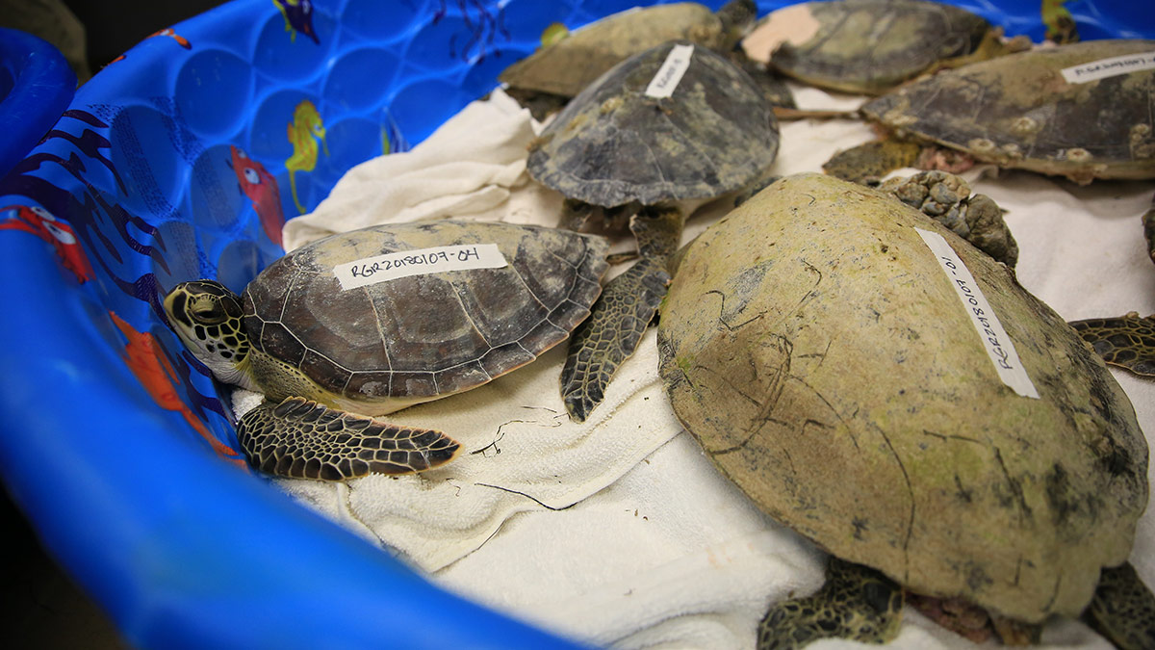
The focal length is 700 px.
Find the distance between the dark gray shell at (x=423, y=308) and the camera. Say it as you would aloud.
fifty-seven centimetres
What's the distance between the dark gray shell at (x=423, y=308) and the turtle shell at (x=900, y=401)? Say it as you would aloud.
thirty-six centimetres
